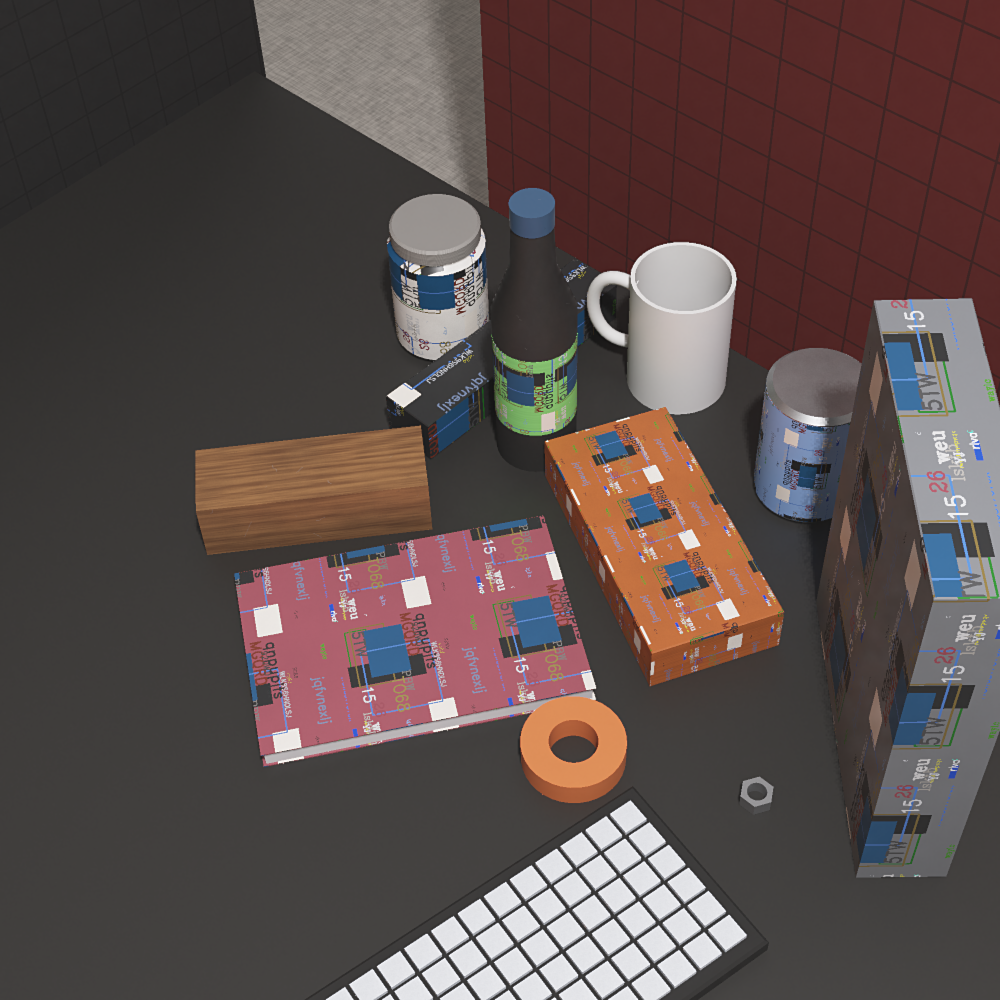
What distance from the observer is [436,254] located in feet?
4.059

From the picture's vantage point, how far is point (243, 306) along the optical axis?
54.01 inches

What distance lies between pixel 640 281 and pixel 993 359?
1.630ft

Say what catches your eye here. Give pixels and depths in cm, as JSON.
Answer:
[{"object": "mug", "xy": [668, 340], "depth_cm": 122.3}, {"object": "block", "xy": [312, 490], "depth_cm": 117.8}]

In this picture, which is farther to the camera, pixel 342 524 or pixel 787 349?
pixel 787 349

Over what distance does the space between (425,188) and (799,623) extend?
0.541 metres

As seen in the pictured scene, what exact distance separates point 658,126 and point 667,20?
128 mm

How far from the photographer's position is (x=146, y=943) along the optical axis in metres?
1.016

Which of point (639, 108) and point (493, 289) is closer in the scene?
point (493, 289)

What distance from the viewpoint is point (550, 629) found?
1.138 m

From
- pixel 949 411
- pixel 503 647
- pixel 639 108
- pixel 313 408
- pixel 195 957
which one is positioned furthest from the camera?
pixel 639 108

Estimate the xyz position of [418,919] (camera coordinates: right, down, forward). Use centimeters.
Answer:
(-4.9, 25.4, 102.1)

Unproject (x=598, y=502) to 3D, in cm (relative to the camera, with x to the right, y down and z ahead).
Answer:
(6.9, 0.2, 117.6)

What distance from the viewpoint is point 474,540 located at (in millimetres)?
1189

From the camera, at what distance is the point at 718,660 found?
1.129 metres

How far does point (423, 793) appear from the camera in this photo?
107.7 cm

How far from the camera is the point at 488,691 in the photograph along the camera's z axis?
1.108 m

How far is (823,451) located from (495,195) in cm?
94.6
